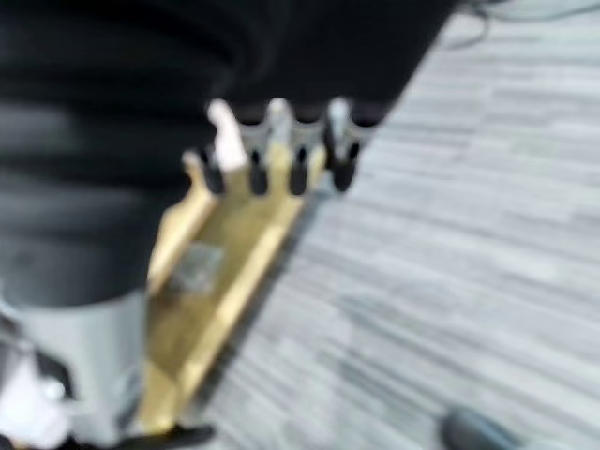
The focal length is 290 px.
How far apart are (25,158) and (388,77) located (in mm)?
100

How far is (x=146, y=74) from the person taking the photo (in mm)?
54

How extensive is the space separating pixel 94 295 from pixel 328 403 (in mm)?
624

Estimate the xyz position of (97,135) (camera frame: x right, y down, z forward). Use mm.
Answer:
(-49, -27, 77)

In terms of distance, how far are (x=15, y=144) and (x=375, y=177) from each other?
78.7 cm

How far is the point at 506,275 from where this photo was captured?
1.905 ft

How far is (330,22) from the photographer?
0.066 m

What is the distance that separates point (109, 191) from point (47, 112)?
0.091 feet

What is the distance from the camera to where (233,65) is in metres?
0.067

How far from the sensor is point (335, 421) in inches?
24.16

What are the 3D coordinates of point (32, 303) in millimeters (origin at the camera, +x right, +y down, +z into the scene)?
(-110, 28, 128)

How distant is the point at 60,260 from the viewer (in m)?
0.112

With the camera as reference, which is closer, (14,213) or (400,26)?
(400,26)

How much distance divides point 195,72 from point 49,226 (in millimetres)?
77

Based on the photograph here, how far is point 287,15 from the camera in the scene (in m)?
0.065

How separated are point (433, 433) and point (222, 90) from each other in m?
0.671

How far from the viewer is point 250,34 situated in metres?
0.063

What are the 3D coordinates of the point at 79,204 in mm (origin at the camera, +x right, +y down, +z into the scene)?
(-66, -11, 95)

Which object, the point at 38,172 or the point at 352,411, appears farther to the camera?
the point at 352,411

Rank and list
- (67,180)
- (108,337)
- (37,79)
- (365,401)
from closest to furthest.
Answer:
1. (37,79)
2. (67,180)
3. (108,337)
4. (365,401)

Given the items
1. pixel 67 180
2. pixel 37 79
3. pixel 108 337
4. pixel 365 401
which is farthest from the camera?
pixel 365 401

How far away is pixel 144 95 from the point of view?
6.5 cm

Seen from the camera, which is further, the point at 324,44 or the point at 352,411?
the point at 352,411
